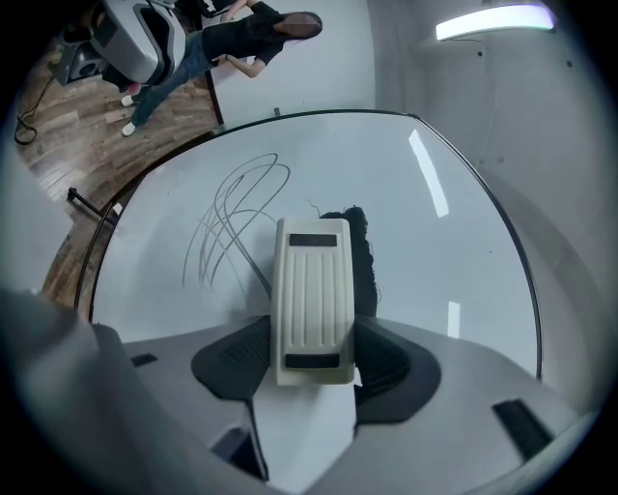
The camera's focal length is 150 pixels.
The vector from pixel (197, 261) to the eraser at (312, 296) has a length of 13.6 centimeters.
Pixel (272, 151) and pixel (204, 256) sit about 19.2 centimeters from each other.
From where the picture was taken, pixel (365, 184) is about 16.1 centimeters away.
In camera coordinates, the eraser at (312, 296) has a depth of 8.8 centimeters.
